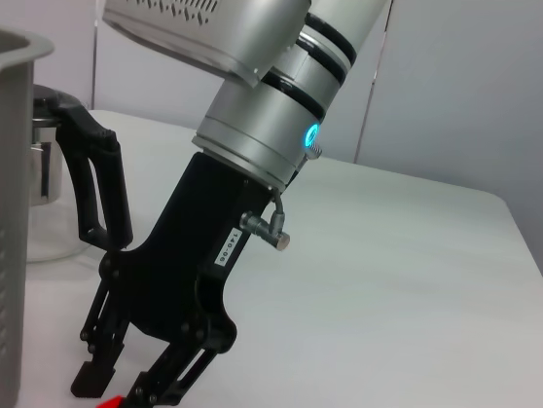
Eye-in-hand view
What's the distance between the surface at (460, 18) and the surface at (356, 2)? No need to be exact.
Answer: around 544 mm
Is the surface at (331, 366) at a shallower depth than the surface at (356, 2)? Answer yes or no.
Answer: no
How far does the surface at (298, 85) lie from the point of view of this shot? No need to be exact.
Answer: around 277 mm
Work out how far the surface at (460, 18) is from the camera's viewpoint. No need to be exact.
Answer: around 764 mm
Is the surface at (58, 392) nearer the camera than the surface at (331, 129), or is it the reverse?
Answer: the surface at (58, 392)
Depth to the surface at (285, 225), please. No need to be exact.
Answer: around 601 mm
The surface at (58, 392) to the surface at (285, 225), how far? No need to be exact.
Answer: around 306 mm
